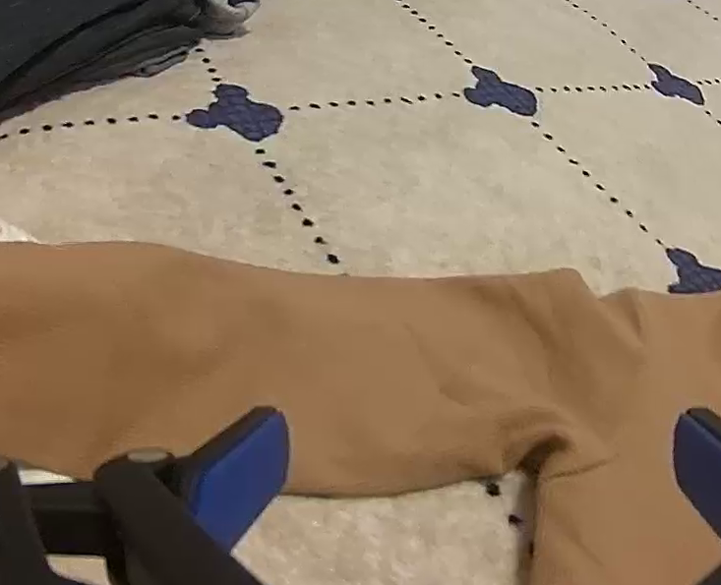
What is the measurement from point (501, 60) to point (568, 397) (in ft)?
1.152

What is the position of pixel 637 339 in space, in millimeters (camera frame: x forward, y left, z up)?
(341, -134, -24)

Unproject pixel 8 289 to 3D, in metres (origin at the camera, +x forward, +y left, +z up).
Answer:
(0.252, 0.132, -0.001)

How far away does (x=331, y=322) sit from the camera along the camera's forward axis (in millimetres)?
324

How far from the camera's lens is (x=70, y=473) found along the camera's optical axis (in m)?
0.262

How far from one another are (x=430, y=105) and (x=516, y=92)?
0.266ft

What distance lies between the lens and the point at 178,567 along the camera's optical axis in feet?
0.243

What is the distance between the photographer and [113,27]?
441 mm

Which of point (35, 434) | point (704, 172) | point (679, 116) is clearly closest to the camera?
point (35, 434)

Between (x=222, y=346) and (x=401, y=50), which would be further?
(x=401, y=50)

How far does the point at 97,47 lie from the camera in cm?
43.5

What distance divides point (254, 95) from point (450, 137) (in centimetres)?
13.5

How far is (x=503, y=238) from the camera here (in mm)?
410

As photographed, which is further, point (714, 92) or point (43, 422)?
point (714, 92)

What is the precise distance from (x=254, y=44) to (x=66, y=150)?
19.1 centimetres

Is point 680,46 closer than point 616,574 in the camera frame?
No

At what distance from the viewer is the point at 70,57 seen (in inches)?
16.62

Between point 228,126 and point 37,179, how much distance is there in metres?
0.128

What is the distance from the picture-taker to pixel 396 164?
0.448 meters

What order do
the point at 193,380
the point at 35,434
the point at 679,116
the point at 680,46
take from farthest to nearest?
the point at 680,46 → the point at 679,116 → the point at 193,380 → the point at 35,434

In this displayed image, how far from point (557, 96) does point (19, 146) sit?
39.4 centimetres

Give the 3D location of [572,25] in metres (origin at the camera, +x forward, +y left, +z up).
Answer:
(0.659, -0.201, 0.260)

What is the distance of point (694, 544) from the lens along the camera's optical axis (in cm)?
26.9
